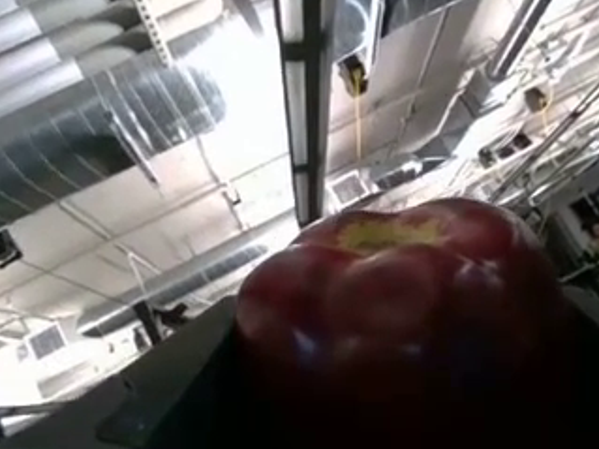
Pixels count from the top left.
sensor-to-surface at (x=477, y=57) distance (feet)	17.8
farther from camera (the surface at (x=139, y=117) vs the surface at (x=537, y=344))	surface at (x=139, y=117)
the surface at (x=107, y=329) camera distance (feet)	18.6
the surface at (x=291, y=130) ↔ the surface at (x=139, y=117) distance (feet)	2.5
